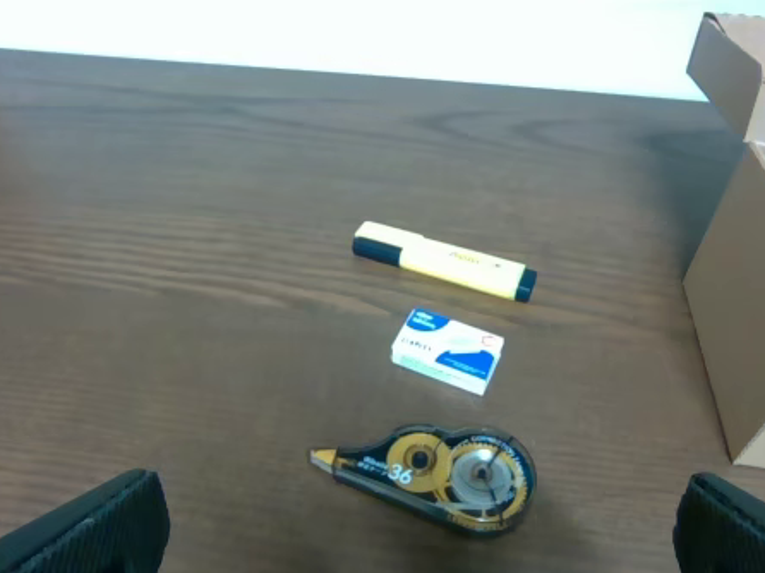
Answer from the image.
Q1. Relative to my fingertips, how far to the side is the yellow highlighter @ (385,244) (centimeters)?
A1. 2.0 centimeters to the left.

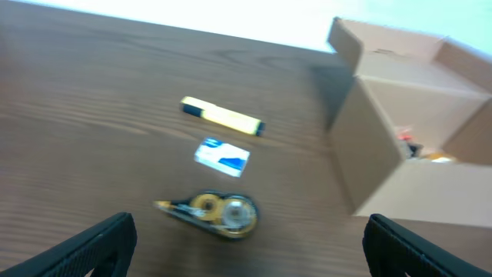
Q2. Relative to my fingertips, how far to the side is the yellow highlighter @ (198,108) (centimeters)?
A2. 6.7 centimeters to the left.

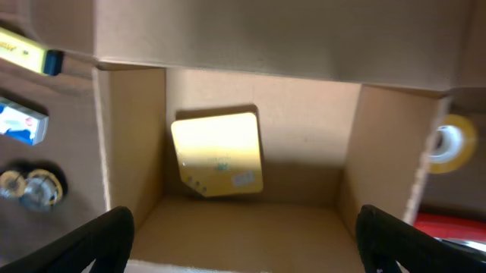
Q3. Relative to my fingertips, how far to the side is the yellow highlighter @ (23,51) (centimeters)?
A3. 19.5 centimeters to the left.

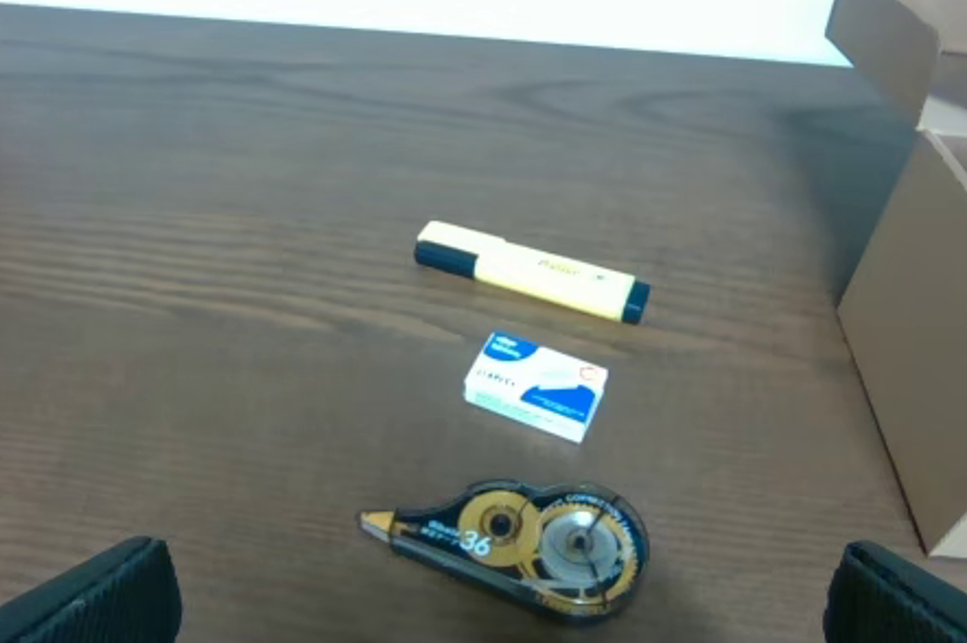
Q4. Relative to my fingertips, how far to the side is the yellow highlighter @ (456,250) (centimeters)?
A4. 2.0 centimeters to the left.

